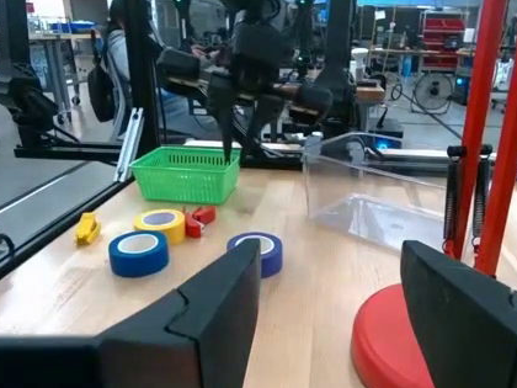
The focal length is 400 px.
**How far across, left or right, is the blue tape roll at pixel [136, 248] from the jaws?
[A] right by 18.5 centimeters [B] left by 18.5 centimeters**
[B]

**How far is the blue tape roll at pixel [136, 248] in front of your fingers, counting only the gripper's forward direction?
[A] 16.9 centimeters [B] 28.3 centimeters**
[B]

